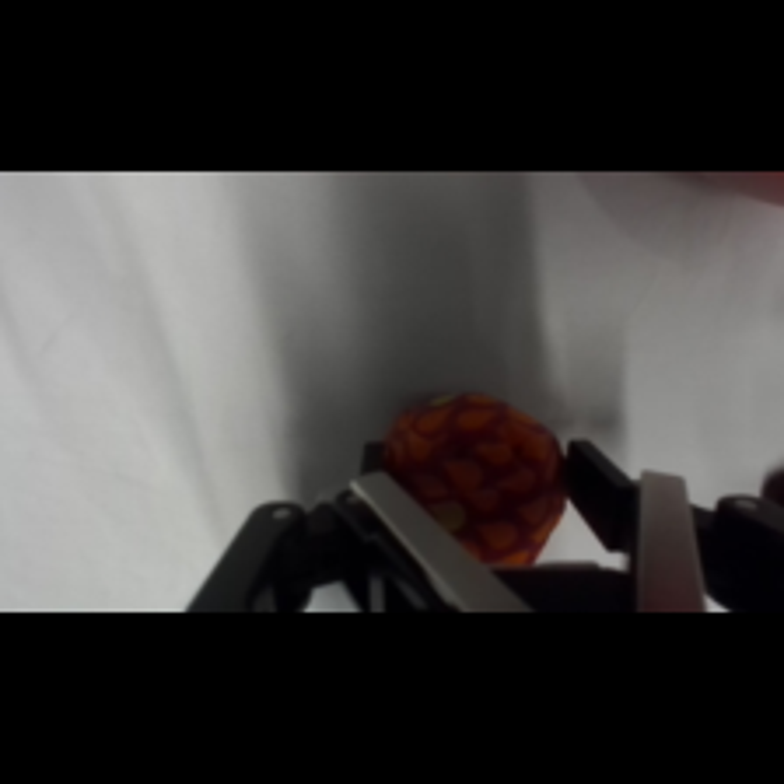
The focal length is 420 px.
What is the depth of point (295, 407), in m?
0.18
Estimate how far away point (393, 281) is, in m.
0.16
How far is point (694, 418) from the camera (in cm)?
18.0
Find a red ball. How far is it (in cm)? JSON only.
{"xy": [477, 477], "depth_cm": 13.3}
